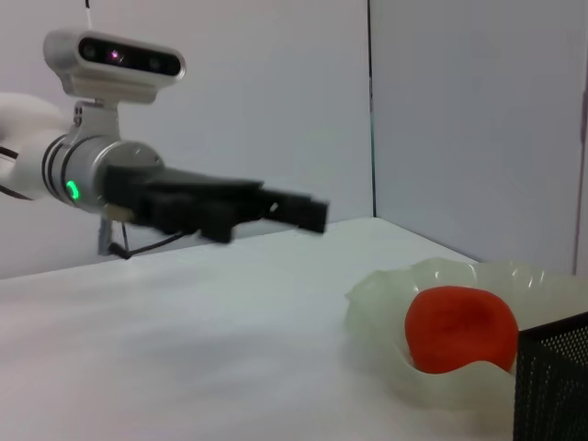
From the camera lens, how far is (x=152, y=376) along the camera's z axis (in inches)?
19.27

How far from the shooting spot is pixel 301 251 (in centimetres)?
79.5

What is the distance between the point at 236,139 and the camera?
33.29 inches

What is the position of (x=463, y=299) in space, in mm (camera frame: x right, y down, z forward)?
(129, 62, 442)

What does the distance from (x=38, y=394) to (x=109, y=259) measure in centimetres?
36.3

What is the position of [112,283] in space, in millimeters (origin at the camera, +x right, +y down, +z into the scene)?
(-240, 79, 715)

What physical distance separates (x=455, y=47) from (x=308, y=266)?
0.331 meters

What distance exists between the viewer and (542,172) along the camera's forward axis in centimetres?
59.5

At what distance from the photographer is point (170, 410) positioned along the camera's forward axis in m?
0.439

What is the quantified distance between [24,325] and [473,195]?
0.546 m

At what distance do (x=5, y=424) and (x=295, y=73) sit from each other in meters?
0.606

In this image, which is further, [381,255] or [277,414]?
[381,255]

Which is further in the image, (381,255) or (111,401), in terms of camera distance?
(381,255)

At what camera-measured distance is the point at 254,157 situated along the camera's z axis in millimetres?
861

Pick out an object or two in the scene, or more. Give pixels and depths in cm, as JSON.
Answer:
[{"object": "plate", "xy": [386, 298], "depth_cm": 52.4}]

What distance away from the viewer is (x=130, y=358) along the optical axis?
20.60 inches

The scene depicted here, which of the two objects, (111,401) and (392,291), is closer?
(111,401)

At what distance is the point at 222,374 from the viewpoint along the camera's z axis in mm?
486
